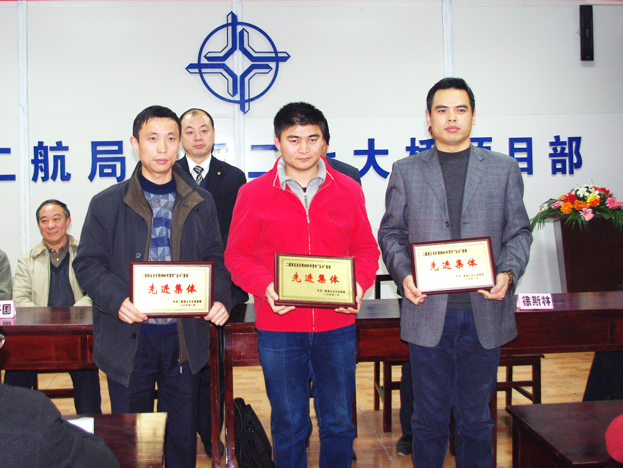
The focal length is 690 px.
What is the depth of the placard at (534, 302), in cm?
327.7
